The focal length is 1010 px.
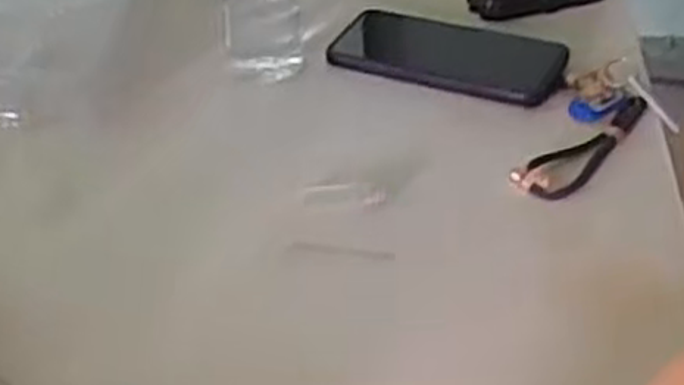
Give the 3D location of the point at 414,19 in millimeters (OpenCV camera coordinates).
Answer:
(57, -140, 828)

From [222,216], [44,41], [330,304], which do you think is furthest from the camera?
[44,41]

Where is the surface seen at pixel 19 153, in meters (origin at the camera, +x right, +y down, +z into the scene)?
(-0.221, -0.027, 0.679)

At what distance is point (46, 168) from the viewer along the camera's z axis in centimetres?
66.4

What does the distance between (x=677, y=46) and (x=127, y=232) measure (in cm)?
205.9

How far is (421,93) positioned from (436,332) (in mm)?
222

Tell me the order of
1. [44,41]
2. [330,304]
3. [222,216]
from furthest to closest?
1. [44,41]
2. [222,216]
3. [330,304]

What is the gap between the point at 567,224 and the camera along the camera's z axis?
0.627 meters

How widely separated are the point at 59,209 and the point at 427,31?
0.328 metres

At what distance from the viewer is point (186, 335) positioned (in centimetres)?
59.4

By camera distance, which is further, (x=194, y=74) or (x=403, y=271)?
(x=194, y=74)

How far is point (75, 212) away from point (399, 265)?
0.215 metres

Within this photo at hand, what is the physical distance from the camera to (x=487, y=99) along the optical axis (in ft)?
2.440

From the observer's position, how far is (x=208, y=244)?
0.640m

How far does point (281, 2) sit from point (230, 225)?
21.3 cm

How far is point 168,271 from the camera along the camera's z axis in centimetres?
62.4

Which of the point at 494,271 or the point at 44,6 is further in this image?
the point at 44,6

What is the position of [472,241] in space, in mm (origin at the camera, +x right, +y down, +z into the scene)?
(77, 29, 613)

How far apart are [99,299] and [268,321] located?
0.106m

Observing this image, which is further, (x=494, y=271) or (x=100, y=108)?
(x=100, y=108)

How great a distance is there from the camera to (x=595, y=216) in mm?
631

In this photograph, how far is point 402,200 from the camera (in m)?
0.641

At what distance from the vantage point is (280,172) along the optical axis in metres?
0.661
